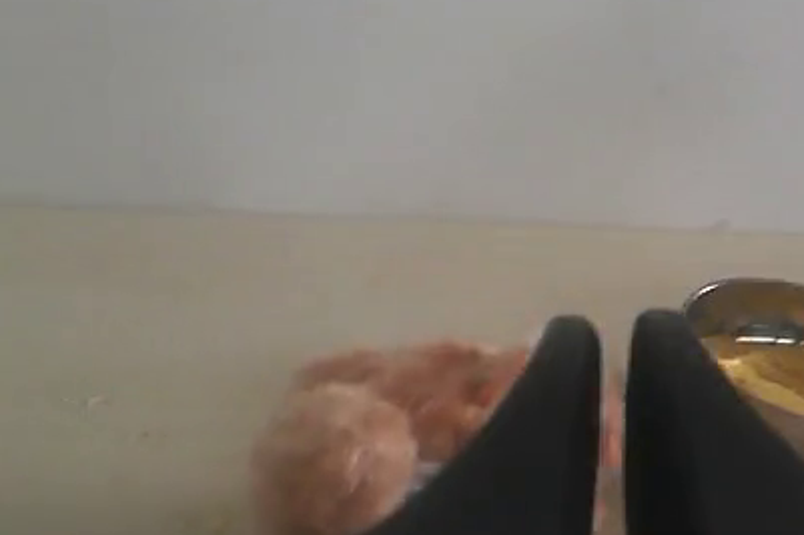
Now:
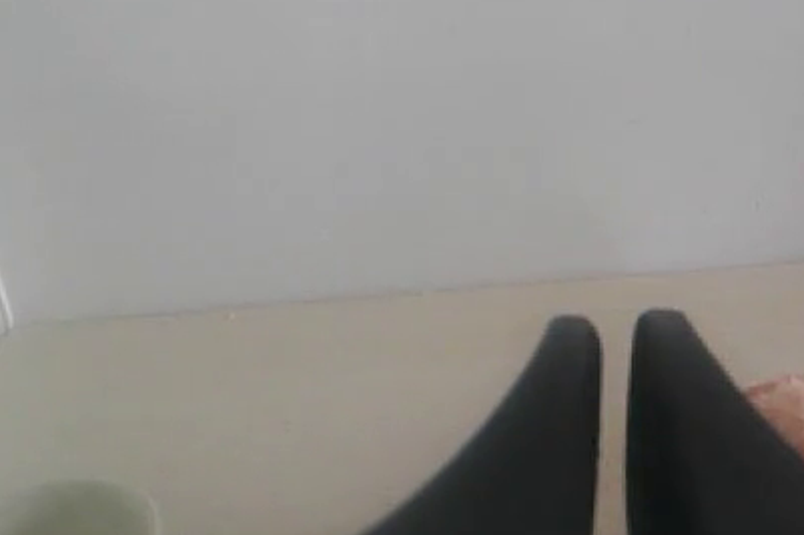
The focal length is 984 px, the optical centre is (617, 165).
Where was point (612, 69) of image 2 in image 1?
[239, 8]
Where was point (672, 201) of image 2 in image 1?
[289, 152]
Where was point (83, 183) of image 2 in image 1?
out of view
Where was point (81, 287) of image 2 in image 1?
out of view
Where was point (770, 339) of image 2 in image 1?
[367, 302]
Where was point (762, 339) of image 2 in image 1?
[359, 301]
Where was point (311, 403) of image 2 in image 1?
out of view
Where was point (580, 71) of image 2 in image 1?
[202, 4]
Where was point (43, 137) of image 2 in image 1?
out of view
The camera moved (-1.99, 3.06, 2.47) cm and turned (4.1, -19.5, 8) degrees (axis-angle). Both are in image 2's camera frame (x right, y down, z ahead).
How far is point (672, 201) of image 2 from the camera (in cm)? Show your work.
Match in image 1: (289, 152)
Lens distortion: small
Without the rotation = (289, 152) rotated by (-4.1, 19.5, -8) degrees = (640, 243)
Shift in y = 243 − 201 = 42 px
Pixels from centre = 243 − 165 = 78 px
Depth = (focal length × move down − pixels from centre × move ahead) / shift = (984 × 3.06 − 78 × 2.47) / 42 = (3011.04 − 192.66) / 42 = 2818.38 / 42 = 67.1 cm
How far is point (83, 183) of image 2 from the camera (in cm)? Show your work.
Match in image 1: out of view, so can't triangulate
Estimated depth ≈ 65.6 cm
